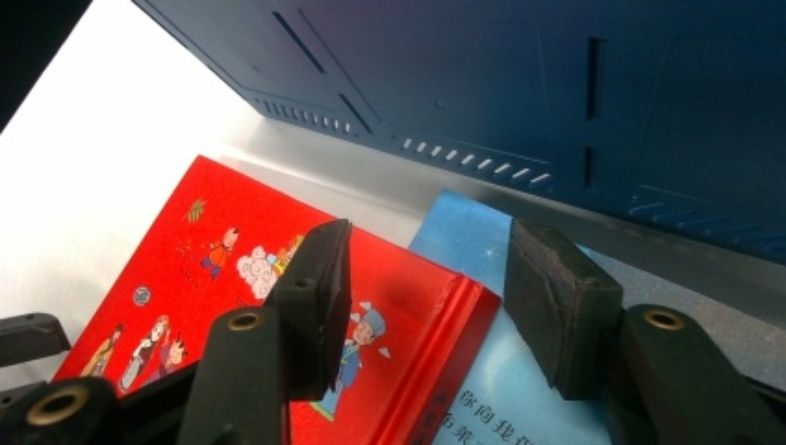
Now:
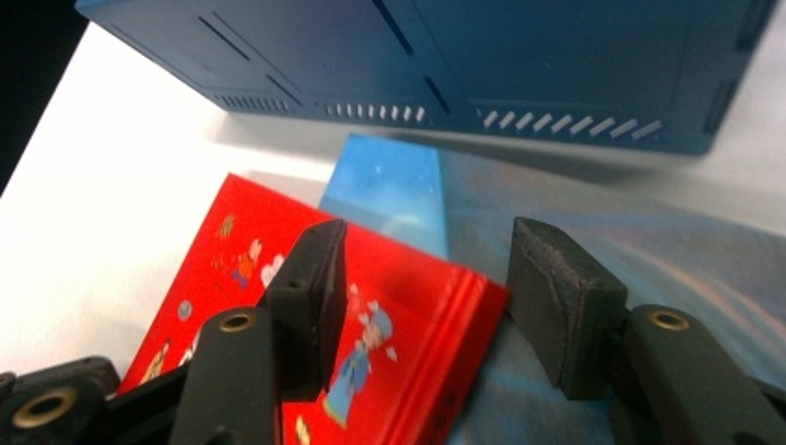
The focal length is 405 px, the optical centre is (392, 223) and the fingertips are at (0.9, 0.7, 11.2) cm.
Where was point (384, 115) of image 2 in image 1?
[483, 168]
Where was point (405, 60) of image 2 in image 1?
[573, 122]
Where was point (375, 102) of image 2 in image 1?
[481, 154]
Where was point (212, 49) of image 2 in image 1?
[274, 51]
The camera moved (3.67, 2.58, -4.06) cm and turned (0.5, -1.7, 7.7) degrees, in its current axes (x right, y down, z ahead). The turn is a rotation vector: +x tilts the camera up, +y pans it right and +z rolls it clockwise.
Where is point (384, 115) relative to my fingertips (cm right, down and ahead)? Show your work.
Match in image 1: (483, 168)
Lens distortion: small
Without the rotation = (483, 168) rotated by (-0.5, 1.7, -7.7) degrees = (488, 159)
Parallax in x = 488 - 384 = 104 px
Pixels from centre = 488 - 392 = 96 px
Depth = (focal length × move right - pixels from centre × move ahead) / parallax = (405 × 3.67 - 96 × (-4.06)) / 104 = (1486.35 - (-389.76)) / 104 = 1876.11 / 104 = 18.0 cm
Right of the camera = (x - centre x) × depth / focal length = (384 - 392) × 18.0 / 405 = -0.4 cm
Down from the camera = (y - centre y) × depth / focal length = (115 - 223) × 18.0 / 405 = -4.8 cm
From the fingertips = (right, down, depth) - fingertips = (-0.4, -4.8, 18.0) - (0.9, 0.7, 11.2) = (-1.3, -5.5, 6.8) cm
Between the fingers? no
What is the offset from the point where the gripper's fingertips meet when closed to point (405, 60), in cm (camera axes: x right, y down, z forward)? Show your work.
Match in image 1: (573, 122)
Lens distortion: small
Without the rotation = (573, 122) rotated by (-0.5, 1.7, -7.7) degrees = (572, 100)
Parallax in x = 572 - 405 = 167 px
Pixels from centre = 572 - 392 = 180 px
Depth = (focal length × move right - pixels from centre × move ahead) / parallax = (405 × 3.67 - 180 × (-4.06)) / 167 = (1486.35 - (-730.8)) / 167 = 2217.15 / 167 = 13.3 cm
Right of the camera = (x - centre x) × depth / focal length = (405 - 392) × 13.3 / 405 = 0.4 cm
Down from the camera = (y - centre y) × depth / focal length = (60 - 223) × 13.3 / 405 = -5.4 cm
From the fingertips = (right, down, depth) - fingertips = (0.4, -5.4, 13.3) - (0.9, 0.7, 11.2) = (-0.5, -6.1, 2.1) cm
Between the fingers? no
